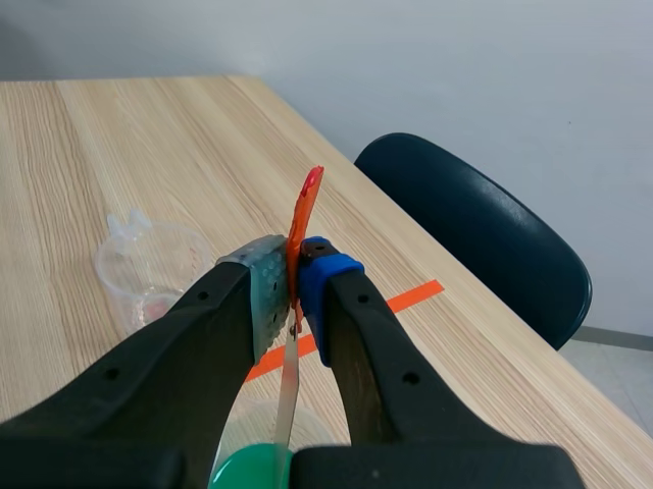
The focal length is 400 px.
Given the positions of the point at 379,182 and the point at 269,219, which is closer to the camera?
the point at 269,219

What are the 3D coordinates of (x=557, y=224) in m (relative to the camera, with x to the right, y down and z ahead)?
(0.631, -0.050, 1.114)

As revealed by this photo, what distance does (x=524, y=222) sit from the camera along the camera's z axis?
0.562m

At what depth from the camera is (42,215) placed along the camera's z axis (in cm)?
47.0

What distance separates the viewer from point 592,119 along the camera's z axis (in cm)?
91.1

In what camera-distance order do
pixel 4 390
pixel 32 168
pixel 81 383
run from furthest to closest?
pixel 32 168, pixel 4 390, pixel 81 383

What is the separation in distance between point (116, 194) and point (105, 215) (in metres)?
0.045

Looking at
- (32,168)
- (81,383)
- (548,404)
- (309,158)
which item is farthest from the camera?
(309,158)

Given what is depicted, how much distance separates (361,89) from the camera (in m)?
0.893

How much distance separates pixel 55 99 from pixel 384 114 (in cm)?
64.4

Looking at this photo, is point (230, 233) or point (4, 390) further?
point (230, 233)

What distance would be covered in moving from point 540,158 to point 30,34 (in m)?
1.186

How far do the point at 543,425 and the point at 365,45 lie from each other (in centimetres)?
75.3

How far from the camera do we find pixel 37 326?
372mm

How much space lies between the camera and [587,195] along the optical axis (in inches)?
41.16

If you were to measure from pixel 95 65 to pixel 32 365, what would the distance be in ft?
2.521

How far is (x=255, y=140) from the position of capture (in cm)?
69.3

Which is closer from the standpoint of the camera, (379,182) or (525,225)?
(525,225)

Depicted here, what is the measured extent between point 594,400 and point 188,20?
0.940m

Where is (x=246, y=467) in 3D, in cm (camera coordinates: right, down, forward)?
(-6.4, 16.7, 29.4)

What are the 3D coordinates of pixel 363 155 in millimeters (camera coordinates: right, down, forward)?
(54, -154, 705)

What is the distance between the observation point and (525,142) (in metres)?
0.956

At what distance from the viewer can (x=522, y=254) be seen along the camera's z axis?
0.552 metres
